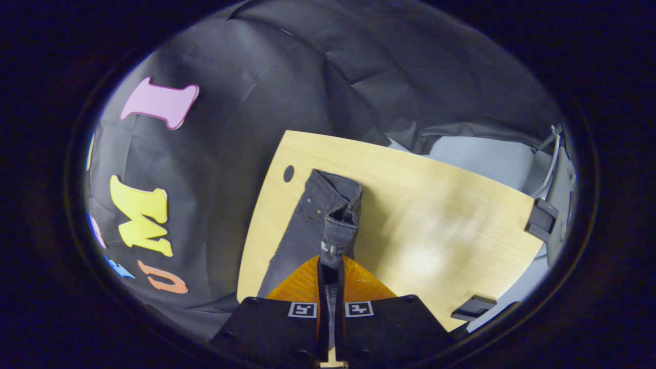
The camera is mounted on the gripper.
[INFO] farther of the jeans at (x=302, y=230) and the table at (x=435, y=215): the jeans
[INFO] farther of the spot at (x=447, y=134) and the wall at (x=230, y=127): the spot at (x=447, y=134)
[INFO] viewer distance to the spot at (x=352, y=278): 0.098 m
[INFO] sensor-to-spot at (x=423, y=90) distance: 0.541 m
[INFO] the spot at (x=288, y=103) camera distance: 0.516 m
